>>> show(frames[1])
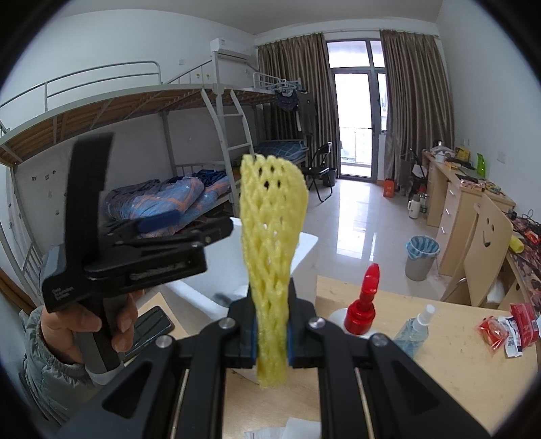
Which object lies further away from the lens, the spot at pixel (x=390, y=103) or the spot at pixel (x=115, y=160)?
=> The spot at pixel (x=390, y=103).
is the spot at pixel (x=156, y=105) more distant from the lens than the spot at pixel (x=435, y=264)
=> Yes.
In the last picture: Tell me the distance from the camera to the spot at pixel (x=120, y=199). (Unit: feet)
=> 5.0 feet.
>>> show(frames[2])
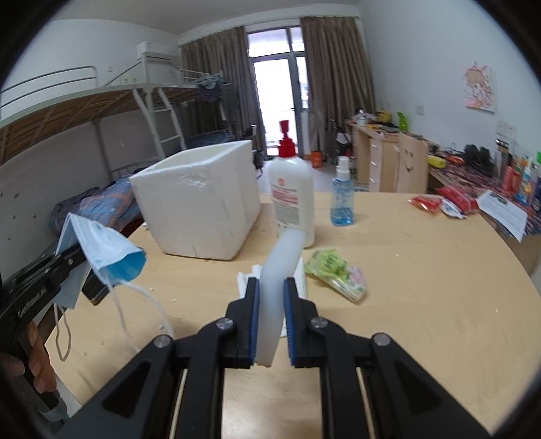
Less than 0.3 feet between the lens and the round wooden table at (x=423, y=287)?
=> No.
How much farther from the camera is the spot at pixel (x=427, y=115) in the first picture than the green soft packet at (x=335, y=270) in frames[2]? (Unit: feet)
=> 6.1 feet.
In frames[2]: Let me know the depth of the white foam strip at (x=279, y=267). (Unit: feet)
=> 0.4 feet.
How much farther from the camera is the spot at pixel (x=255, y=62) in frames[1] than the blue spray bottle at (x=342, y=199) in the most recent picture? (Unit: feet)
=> 8.6 feet.
